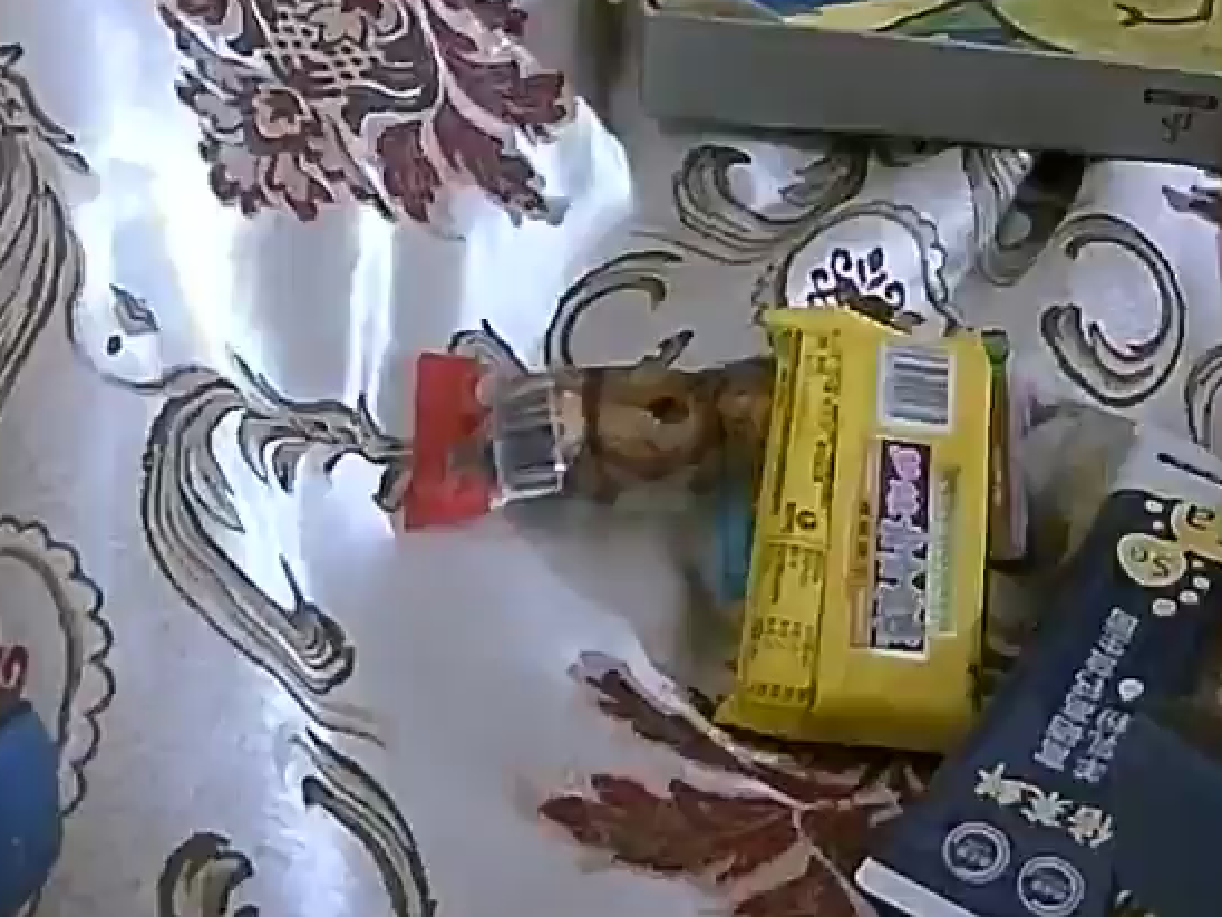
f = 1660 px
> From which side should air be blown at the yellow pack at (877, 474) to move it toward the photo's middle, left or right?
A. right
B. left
A
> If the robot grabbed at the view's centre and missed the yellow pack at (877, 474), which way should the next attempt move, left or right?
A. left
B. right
B
